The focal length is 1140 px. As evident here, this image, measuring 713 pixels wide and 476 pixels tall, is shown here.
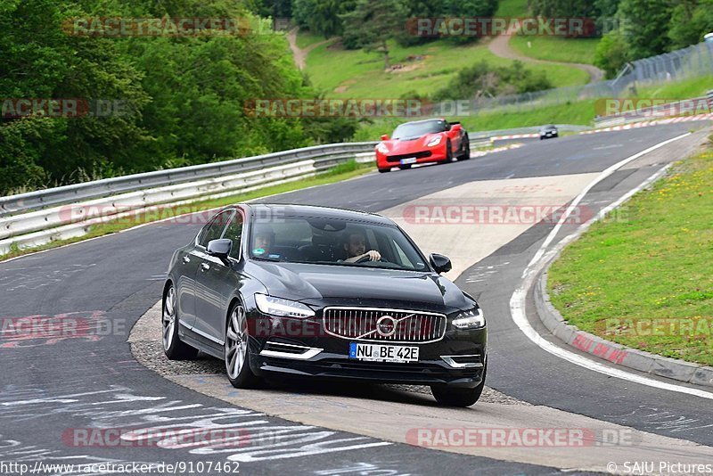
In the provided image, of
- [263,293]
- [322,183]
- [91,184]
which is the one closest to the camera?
[263,293]

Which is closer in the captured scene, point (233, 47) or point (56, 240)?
point (56, 240)

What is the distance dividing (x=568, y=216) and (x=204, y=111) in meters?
22.7

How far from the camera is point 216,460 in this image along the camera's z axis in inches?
247

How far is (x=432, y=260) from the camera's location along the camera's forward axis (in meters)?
10.6

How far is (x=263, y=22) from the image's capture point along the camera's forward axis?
65812 millimetres

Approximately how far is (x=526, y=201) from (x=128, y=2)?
968 inches

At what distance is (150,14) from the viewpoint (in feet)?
150

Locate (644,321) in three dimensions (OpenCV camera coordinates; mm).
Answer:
(3274, 946, 12984)

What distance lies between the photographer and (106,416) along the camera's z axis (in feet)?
25.2

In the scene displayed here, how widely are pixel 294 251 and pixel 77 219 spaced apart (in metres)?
14.2

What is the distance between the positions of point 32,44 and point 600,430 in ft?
87.7

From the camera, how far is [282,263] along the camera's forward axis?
9.79 meters

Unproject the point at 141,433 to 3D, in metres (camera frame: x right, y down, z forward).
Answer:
(-1.32, 1.20, 7.03)

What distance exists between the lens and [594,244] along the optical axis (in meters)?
19.6

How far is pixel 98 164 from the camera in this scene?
118 ft

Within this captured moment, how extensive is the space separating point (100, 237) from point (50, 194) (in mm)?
1274

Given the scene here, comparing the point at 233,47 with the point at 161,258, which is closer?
the point at 161,258

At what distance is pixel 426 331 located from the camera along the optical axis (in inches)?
356

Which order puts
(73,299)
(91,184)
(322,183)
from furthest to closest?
(322,183)
(91,184)
(73,299)

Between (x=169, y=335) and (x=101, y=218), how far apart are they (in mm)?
13759

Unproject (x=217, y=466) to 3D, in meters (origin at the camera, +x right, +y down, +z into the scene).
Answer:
(-0.74, 1.23, 6.14)

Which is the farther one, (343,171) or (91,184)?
(343,171)
